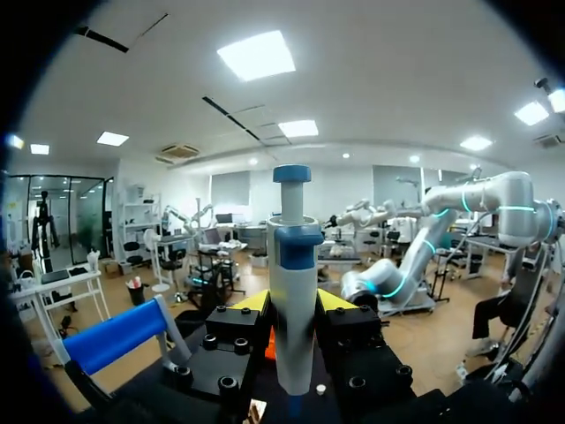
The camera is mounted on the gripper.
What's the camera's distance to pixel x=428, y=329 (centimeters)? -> 130.4 centimeters from the camera.
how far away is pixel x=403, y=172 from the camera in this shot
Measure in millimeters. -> It's 4665 millimeters away.
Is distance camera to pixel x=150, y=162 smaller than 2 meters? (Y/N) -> N
